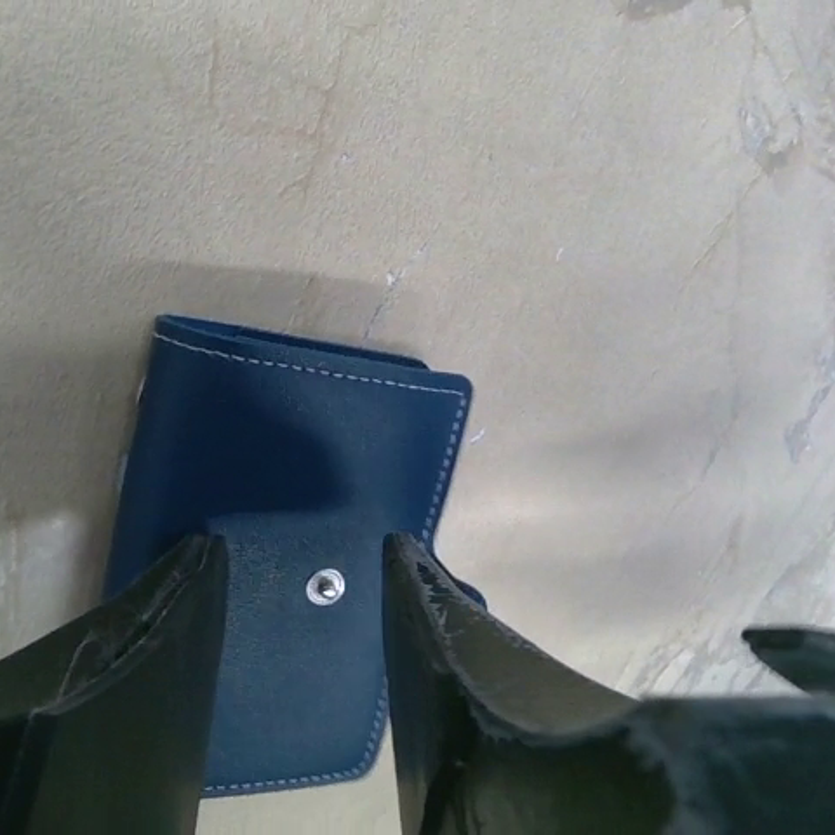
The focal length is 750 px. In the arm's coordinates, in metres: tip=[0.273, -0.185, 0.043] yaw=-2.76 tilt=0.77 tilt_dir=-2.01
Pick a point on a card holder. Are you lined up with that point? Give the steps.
Card holder: pixel (296, 439)
Where the gripper would land if it went straight down: (248, 510)
Gap right in the image ~ 0.012 m
Gap up in the image ~ 0.014 m
Image right, in the arm's axes = (cos(yaw), sin(yaw)) = (cos(-2.76), sin(-2.76)) = (-0.928, -0.372)
Image up, in the arm's axes = (-sin(yaw), cos(yaw)) = (0.372, -0.928)
Move = gap right * image right + gap up * image up = 0.012 * (-0.928, -0.372) + 0.014 * (0.372, -0.928) = (-0.006, -0.017) m
Goal = tip + move = (0.273, -0.185) + (-0.006, -0.017) = (0.267, -0.202) m
Length of the move = sqrt((-0.006)**2 + (-0.017)**2) = 0.018 m
Lined up (within 0.02 m)? 0.018 < 0.02, so yes
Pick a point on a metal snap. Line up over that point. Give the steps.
Metal snap: pixel (327, 583)
Where the gripper would land if it went straight down: (248, 510)
Gap right in the image ~ 0.020 m
Gap up in the image ~ -0.024 m
Image right, in the arm's axes = (cos(yaw), sin(yaw)) = (cos(-2.76), sin(-2.76)) = (-0.928, -0.372)
Image up, in the arm's axes = (-sin(yaw), cos(yaw)) = (0.372, -0.928)
Move = gap right * image right + gap up * image up = 0.020 * (-0.928, -0.372) + (-0.024) * (0.372, -0.928) = (-0.027, 0.015) m
Goal = tip + move = (0.273, -0.185) + (-0.027, 0.015) = (0.246, -0.170) m
Length of the move = sqrt((-0.027)**2 + 0.015**2) = 0.031 m
Lined up before moving (within 0.02 m)? 0.031 >= 0.02, so no
